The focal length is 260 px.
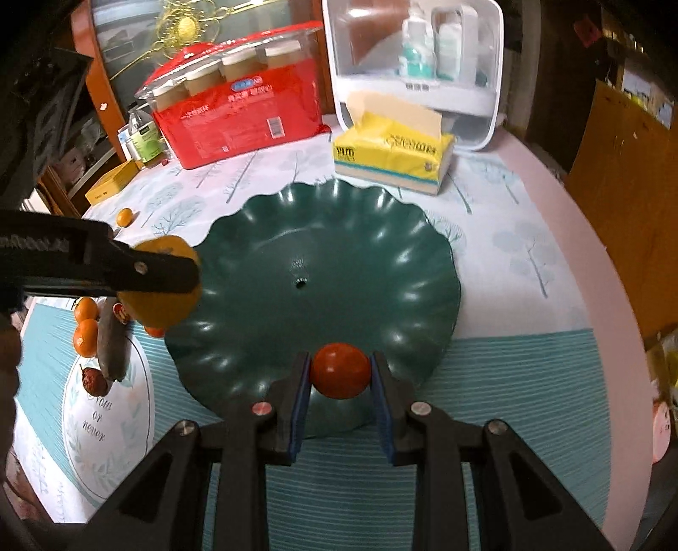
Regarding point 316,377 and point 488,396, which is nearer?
point 316,377

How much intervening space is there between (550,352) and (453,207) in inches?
7.19

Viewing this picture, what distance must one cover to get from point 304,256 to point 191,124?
1.137ft

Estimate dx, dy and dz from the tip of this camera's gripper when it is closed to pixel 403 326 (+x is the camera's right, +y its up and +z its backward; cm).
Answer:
(4.4, 1.2, -5.0)

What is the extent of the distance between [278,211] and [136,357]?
0.22 metres

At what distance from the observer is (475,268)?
0.695 feet

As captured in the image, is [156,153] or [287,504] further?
[156,153]

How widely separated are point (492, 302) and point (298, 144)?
0.38m

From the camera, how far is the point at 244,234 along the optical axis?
0.826ft

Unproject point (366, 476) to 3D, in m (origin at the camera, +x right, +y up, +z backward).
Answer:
(0.017, -0.117, -0.133)

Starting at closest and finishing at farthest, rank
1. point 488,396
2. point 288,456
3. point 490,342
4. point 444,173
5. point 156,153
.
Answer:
point 288,456, point 488,396, point 490,342, point 444,173, point 156,153

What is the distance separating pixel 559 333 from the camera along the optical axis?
0.16 metres

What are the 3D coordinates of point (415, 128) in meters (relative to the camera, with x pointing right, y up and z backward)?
(0.091, 0.197, -0.258)

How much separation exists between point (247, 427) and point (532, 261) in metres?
0.28

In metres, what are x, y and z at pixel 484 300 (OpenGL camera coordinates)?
(0.122, -0.007, -0.193)

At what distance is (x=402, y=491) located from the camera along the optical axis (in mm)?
124

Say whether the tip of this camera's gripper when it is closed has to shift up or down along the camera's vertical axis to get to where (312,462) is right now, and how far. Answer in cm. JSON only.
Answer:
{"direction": "down", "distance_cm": 7.4}

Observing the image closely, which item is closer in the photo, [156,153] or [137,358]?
[137,358]

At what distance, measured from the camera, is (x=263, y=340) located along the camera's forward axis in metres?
0.19

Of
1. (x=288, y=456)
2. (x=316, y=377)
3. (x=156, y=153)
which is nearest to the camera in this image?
(x=288, y=456)

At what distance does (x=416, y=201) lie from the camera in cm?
27.1

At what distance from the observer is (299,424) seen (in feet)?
0.25

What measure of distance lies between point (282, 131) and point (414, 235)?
0.32 meters

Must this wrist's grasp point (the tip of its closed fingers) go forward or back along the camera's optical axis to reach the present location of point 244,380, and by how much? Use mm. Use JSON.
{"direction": "forward", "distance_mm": 37}

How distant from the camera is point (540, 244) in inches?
8.66

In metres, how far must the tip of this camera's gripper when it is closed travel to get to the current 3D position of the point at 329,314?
0.07

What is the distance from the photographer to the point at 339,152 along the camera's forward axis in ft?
0.94
